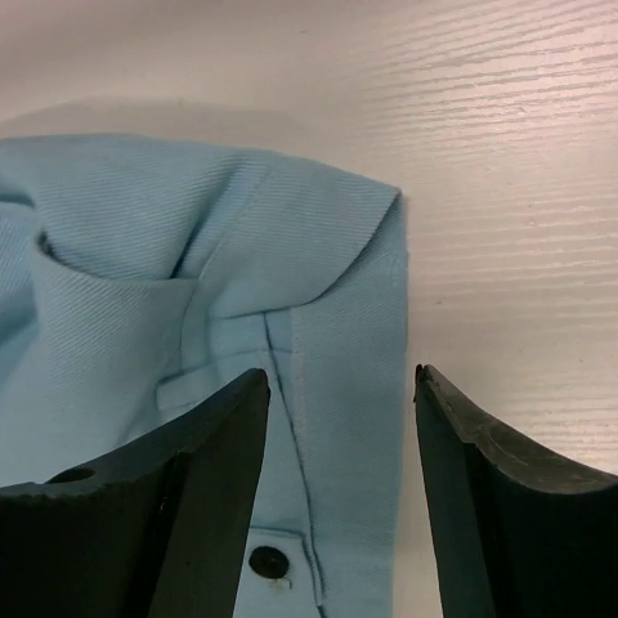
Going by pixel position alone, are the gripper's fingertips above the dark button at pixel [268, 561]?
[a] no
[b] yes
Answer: b
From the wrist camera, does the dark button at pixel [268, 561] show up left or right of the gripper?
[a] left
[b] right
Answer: a
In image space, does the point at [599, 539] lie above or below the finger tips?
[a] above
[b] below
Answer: b
